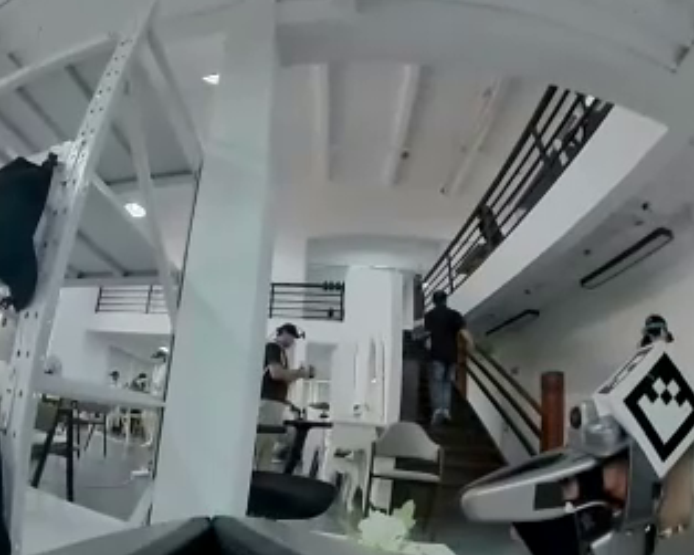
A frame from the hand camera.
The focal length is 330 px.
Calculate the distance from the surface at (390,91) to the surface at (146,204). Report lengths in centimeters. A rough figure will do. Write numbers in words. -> five hundred fifty-five centimetres
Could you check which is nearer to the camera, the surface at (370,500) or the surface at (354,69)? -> the surface at (370,500)
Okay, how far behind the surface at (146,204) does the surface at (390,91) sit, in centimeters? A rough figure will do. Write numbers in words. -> four hundred sixty-eight centimetres
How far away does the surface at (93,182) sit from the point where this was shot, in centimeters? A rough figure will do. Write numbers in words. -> fifty-five centimetres
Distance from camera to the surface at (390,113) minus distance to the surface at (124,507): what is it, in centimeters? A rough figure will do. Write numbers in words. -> four hundred thirty centimetres
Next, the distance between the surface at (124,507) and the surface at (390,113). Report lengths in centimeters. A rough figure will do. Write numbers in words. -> six hundred forty-three centimetres
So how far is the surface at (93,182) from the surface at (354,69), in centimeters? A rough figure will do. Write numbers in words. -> five hundred forty-three centimetres
